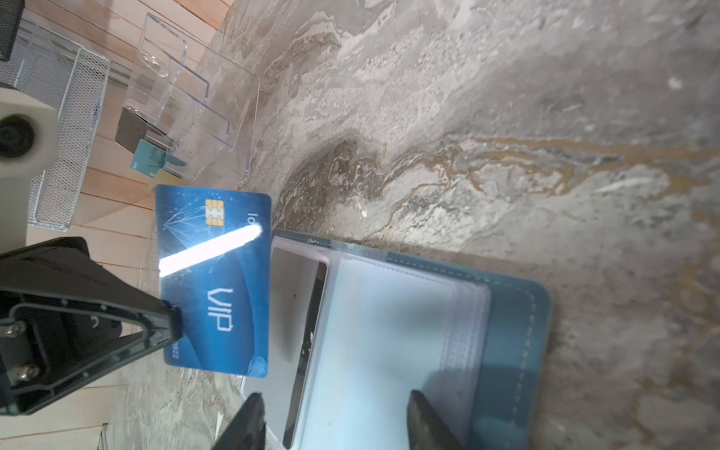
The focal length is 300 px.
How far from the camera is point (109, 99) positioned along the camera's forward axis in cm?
62.6

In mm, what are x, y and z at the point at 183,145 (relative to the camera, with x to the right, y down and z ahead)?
(-183, -77, 297)

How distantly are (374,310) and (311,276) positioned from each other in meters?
0.044

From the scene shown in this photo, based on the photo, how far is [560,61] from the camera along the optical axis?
0.101 meters

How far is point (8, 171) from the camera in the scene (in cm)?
12.2

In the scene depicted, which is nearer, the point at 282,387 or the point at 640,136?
the point at 640,136

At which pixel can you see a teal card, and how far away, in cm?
(148,159), 33.8 cm

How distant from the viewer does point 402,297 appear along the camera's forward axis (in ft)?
0.364

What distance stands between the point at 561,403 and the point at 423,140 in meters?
0.096

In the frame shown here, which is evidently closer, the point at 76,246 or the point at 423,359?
the point at 423,359

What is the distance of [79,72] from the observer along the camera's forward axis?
55.8cm

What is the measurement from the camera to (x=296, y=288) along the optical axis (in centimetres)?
15.6

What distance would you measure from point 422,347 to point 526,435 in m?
0.033

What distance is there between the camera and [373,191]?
14.8 centimetres

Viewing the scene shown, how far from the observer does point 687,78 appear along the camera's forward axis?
80mm

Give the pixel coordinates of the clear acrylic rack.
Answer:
[203, 99]

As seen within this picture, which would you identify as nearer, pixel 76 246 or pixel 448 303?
pixel 448 303

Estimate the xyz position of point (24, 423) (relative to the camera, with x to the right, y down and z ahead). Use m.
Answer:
(-0.657, 0.366, 0.519)

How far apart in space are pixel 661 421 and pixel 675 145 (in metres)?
0.059
